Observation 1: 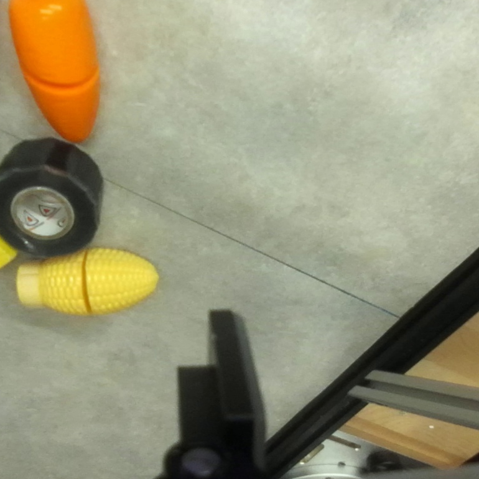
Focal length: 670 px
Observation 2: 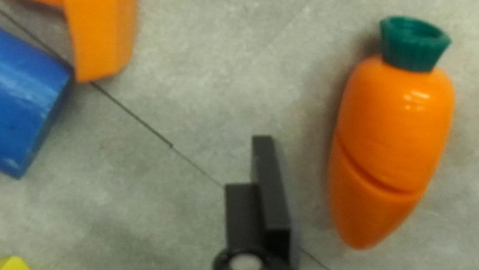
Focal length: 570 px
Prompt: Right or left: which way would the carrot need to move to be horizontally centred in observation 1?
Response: right

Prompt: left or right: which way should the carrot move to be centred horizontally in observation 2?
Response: left

